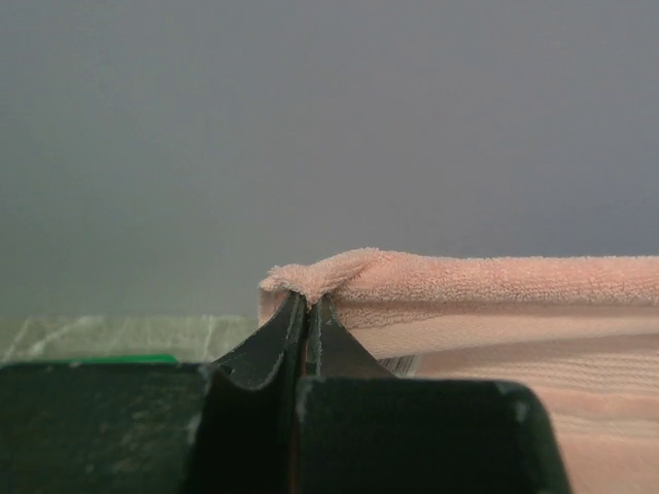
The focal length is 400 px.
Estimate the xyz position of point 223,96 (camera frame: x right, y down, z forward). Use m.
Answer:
(-0.074, -0.109, 0.285)

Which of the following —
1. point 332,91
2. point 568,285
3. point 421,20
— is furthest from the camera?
point 332,91

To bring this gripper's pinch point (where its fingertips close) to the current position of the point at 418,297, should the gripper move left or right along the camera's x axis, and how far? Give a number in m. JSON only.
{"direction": "right", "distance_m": 0.040}

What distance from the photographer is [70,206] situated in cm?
36.2

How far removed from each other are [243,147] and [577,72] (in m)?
0.26

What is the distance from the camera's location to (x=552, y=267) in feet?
0.49

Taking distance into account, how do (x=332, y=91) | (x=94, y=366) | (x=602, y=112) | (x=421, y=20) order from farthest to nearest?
(x=602, y=112) > (x=332, y=91) > (x=421, y=20) > (x=94, y=366)

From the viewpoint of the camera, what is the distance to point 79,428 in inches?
1.22

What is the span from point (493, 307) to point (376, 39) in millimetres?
194

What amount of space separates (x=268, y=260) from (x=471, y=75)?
28.8 centimetres

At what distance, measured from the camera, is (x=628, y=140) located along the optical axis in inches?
14.33

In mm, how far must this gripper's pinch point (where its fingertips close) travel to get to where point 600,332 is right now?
117

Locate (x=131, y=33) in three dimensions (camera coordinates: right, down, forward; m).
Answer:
(-0.120, -0.132, 0.243)

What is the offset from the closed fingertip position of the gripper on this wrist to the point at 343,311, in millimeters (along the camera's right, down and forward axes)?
(12, 6, 8)

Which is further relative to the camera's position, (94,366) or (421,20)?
(421,20)

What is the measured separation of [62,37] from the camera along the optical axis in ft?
0.79

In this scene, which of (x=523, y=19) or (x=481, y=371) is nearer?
(x=481, y=371)

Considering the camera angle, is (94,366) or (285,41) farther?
(285,41)

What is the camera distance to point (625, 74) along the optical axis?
0.30 metres

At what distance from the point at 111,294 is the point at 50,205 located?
0.17 metres

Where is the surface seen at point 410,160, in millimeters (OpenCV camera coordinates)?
(73, -79, 357)

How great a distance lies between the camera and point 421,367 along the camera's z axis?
0.578 feet

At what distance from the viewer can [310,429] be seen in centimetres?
3.1

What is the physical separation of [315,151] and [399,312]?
0.693 feet

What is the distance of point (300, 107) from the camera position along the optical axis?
11.79 inches

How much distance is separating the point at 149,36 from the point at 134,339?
1.331ft

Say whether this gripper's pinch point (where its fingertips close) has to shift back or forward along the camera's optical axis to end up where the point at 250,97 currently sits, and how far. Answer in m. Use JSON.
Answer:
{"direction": "forward", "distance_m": 0.139}
